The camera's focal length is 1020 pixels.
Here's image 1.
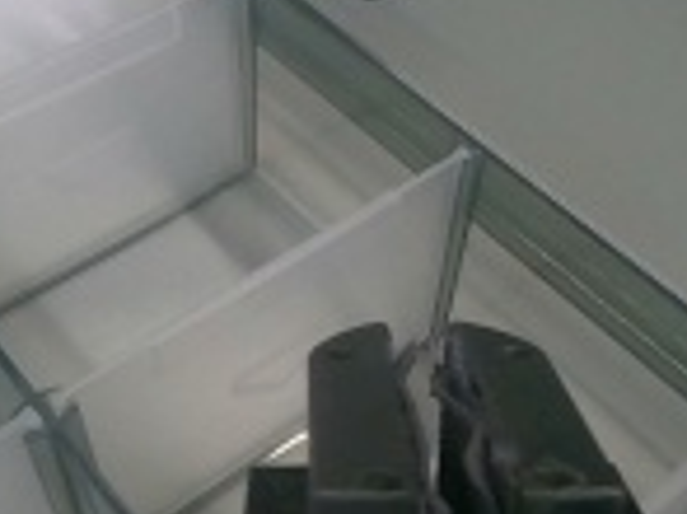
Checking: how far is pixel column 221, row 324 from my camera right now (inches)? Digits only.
4.7

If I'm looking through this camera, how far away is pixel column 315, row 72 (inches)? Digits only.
6.2

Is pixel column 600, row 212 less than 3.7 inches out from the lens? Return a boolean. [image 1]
False

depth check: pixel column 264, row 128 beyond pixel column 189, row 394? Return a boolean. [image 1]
True

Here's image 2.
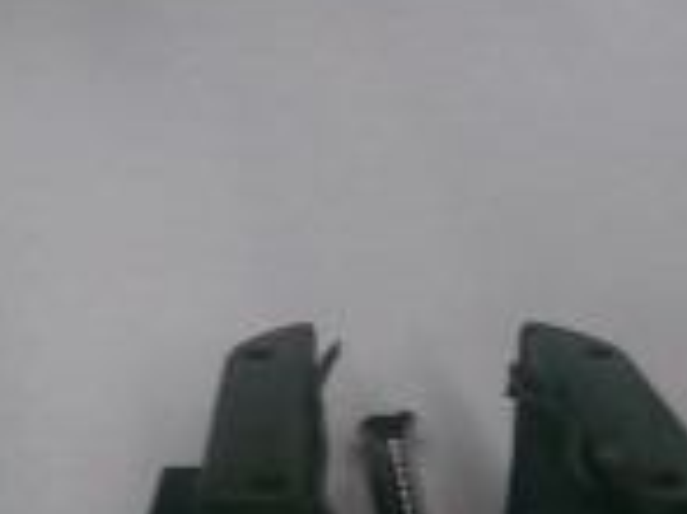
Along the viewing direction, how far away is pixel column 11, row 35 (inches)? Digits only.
5.8

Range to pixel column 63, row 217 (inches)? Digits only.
5.1

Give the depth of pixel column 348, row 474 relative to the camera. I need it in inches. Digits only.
4.3

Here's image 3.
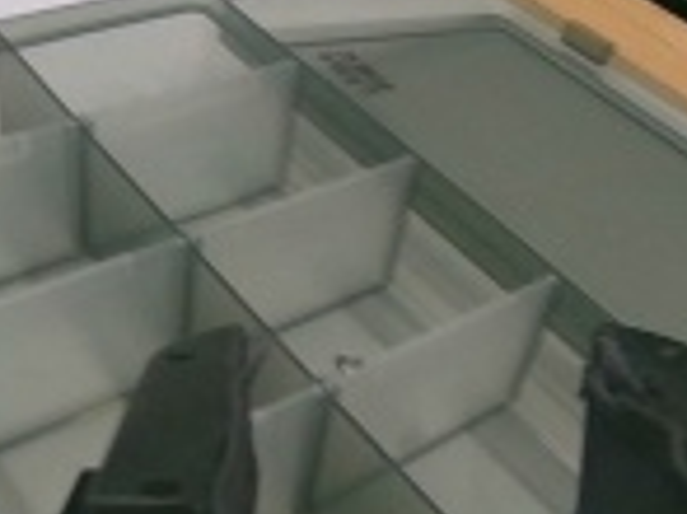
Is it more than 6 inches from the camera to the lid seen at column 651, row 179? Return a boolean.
True

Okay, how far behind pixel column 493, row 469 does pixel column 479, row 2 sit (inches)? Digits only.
6.4

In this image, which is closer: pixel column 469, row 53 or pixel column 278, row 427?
pixel column 278, row 427

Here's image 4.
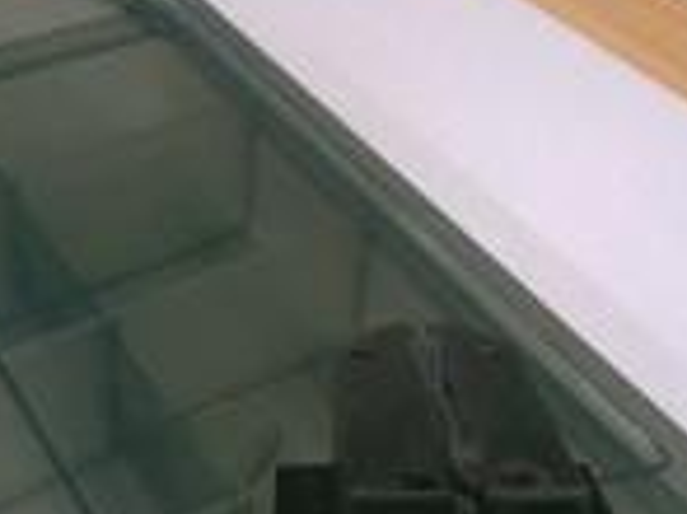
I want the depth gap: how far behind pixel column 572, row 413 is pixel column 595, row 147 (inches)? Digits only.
5.4

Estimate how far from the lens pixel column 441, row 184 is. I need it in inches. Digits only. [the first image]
5.3

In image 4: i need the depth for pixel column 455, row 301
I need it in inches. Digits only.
8.0

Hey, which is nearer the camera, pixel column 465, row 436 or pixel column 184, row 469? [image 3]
pixel column 184, row 469

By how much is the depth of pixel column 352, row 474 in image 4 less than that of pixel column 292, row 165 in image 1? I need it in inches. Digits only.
4.1

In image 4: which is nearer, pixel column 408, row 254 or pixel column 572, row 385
pixel column 572, row 385

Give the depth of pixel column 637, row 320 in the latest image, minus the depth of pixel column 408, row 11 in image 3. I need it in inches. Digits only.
-4.2

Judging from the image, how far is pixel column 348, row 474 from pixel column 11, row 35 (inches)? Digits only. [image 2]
3.3

